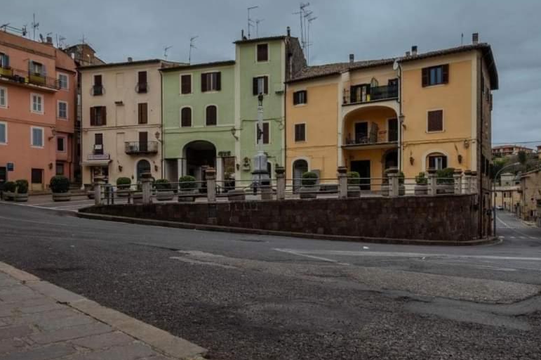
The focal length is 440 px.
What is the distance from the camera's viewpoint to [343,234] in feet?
64.6

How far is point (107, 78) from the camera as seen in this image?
3996 centimetres

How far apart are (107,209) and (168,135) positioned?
63.0ft

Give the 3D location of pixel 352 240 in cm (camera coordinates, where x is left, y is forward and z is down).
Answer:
(-352, 1867, 261)

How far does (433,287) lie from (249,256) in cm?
386

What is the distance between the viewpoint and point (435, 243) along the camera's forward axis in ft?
67.0

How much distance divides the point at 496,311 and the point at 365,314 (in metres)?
1.33

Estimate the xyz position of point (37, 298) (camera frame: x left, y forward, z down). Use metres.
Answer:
(2.21, 4.07, 1.12)

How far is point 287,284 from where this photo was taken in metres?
5.43

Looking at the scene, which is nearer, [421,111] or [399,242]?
[399,242]

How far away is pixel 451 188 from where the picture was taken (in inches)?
910

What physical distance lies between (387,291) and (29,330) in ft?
12.3

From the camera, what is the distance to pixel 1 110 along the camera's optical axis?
35126 mm

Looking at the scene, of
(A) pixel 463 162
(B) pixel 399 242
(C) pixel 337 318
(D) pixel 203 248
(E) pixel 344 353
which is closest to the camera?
(E) pixel 344 353

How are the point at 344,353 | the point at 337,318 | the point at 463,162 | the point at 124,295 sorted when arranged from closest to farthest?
the point at 344,353
the point at 337,318
the point at 124,295
the point at 463,162

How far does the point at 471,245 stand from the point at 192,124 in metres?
24.7

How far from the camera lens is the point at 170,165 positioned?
128 ft

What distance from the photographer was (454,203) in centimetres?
2249

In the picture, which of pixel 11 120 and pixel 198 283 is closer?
pixel 198 283

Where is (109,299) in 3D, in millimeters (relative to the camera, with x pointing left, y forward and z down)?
(1657, 4416, 1229)

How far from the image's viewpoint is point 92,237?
11.1 m

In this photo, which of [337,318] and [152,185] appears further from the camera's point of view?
[152,185]

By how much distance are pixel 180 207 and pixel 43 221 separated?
548 cm
